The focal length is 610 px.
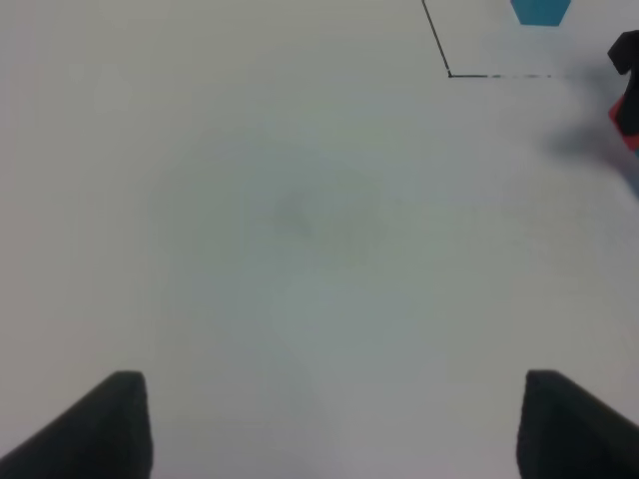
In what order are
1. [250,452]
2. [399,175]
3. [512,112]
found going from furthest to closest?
[512,112], [399,175], [250,452]

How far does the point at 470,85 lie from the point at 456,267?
0.195 metres

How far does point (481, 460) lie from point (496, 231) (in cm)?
16.8

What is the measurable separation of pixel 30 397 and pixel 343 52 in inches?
14.79

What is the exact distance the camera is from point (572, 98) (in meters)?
0.538

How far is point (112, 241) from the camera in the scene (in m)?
0.411

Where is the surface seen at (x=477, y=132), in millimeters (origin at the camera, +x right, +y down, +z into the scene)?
(132, -86, 503)

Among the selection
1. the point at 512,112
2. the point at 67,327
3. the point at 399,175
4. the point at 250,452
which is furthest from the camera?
the point at 512,112

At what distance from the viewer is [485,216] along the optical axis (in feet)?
1.485

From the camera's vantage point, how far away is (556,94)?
21.25 inches

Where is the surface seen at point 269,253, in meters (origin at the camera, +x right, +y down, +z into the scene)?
(-0.034, 0.012, 0.417)

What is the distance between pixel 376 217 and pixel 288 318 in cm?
10.6

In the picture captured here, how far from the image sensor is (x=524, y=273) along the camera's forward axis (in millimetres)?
426

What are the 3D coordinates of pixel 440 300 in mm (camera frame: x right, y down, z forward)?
(82, 43, 407)

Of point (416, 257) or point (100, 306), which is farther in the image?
point (416, 257)

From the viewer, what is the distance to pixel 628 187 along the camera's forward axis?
0.482 m

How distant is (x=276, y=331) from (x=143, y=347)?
81 mm

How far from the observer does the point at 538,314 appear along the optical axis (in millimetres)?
408

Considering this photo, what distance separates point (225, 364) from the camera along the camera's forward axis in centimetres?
36.7

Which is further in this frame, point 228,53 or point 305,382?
point 228,53

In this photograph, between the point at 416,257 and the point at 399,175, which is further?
the point at 399,175

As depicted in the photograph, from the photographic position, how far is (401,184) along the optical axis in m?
0.464

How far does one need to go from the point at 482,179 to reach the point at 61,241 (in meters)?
0.310
